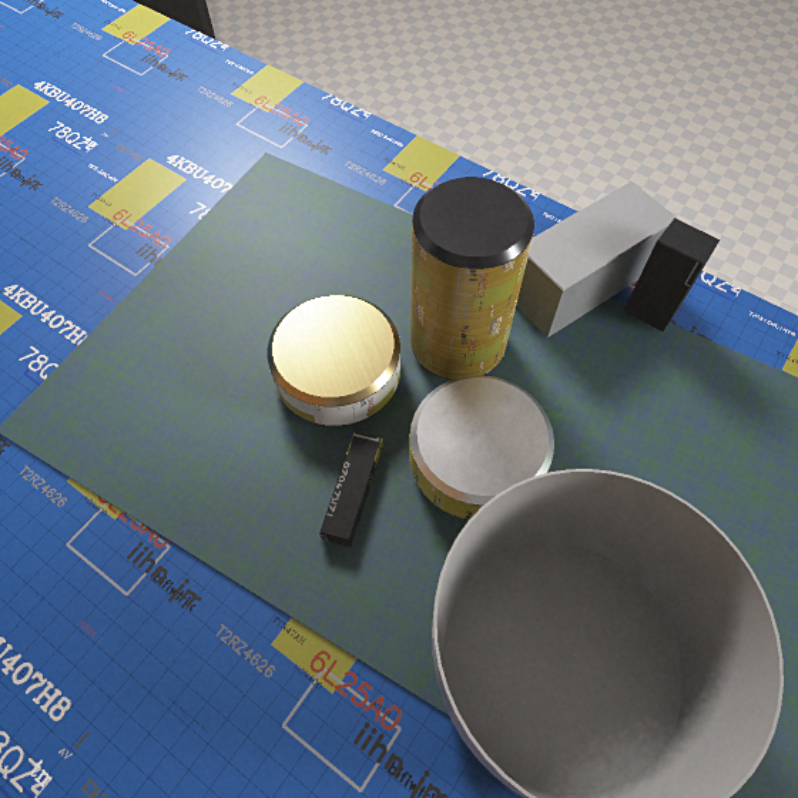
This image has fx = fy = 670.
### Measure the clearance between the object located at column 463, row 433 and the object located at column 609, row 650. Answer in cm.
Roughly 1.2 cm

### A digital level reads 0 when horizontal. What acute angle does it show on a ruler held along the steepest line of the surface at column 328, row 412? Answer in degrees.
Roughly 89 deg

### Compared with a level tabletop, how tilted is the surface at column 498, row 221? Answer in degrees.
Roughly 0 deg

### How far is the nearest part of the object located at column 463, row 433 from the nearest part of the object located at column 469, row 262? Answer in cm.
Roughly 1.3 cm

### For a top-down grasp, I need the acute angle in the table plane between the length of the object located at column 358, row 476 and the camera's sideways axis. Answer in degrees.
Roughly 75 deg

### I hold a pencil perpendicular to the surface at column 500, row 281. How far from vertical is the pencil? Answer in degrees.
Roughly 90 deg

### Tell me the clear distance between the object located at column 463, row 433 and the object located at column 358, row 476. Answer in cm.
Roughly 1.7 cm

